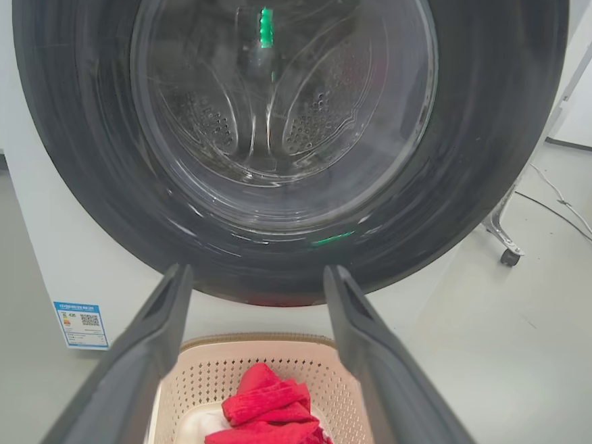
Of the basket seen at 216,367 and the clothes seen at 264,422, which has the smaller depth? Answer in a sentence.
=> The clothes are closer to the camera.
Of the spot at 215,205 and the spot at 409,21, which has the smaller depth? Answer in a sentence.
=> The spot at 409,21 is closer to the camera.
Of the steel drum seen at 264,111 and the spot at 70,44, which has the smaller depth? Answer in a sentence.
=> The spot at 70,44 is closer to the camera.
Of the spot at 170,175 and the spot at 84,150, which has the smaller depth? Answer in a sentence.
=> The spot at 84,150 is closer to the camera.
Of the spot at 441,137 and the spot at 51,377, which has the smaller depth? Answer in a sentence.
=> The spot at 441,137 is closer to the camera.
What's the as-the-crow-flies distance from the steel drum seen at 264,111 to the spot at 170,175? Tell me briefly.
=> 13.3 centimetres
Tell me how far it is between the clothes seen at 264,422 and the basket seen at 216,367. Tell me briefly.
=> About 12.3 centimetres.
